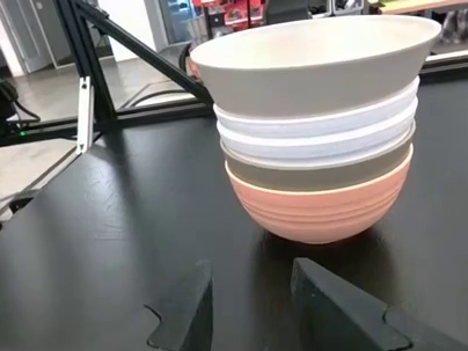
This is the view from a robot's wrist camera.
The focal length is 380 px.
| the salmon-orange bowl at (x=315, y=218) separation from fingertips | 16.9 cm. |
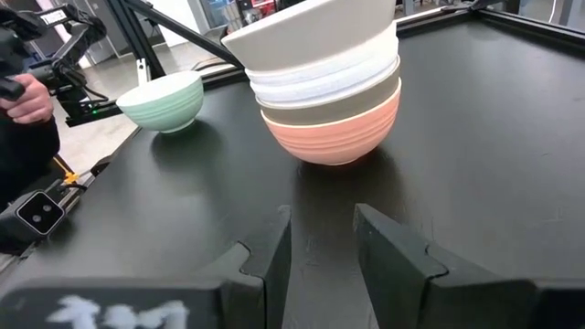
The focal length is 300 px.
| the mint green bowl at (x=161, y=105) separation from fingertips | 43.7 cm. |
